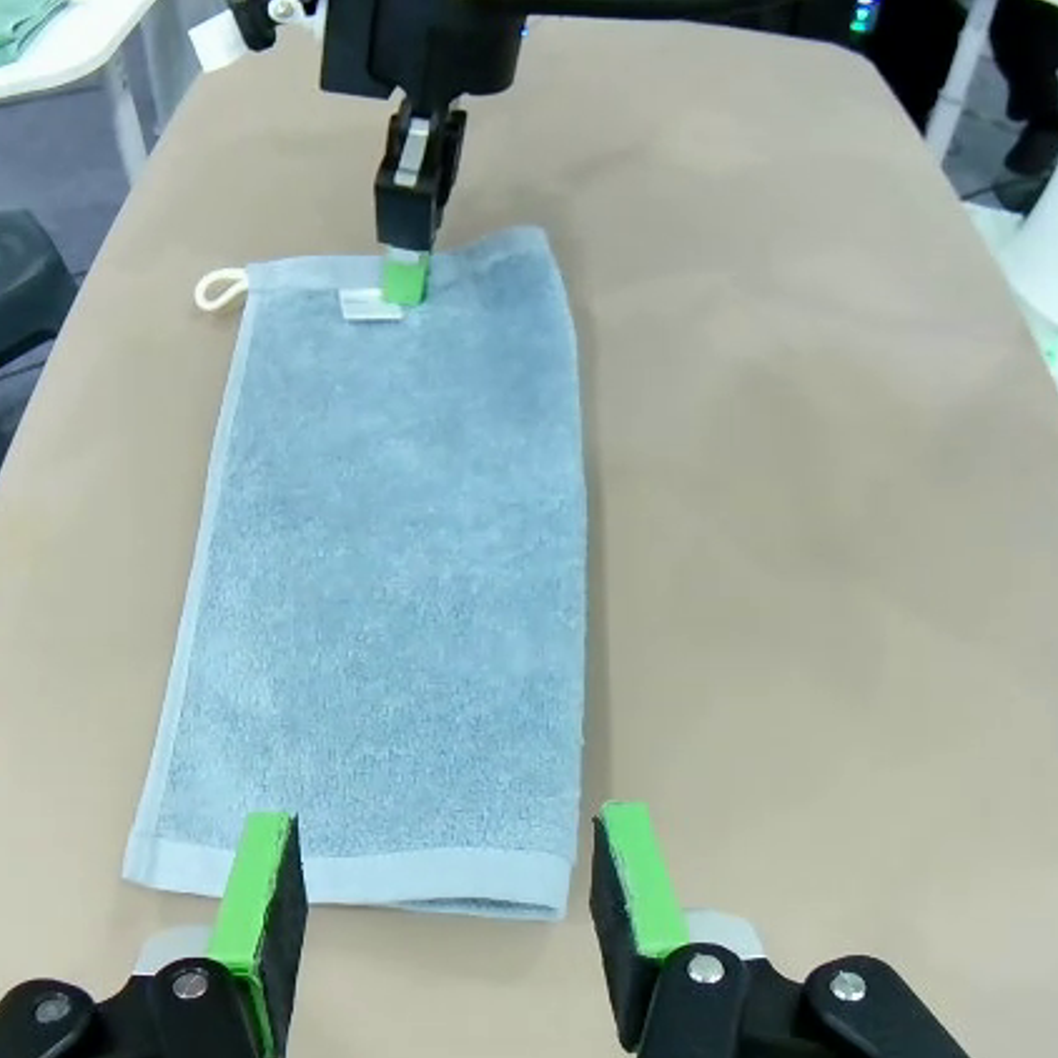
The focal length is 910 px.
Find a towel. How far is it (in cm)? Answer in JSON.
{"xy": [379, 665], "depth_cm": 36.9}
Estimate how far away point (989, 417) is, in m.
0.440
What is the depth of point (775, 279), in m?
0.494
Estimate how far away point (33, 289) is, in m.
1.243
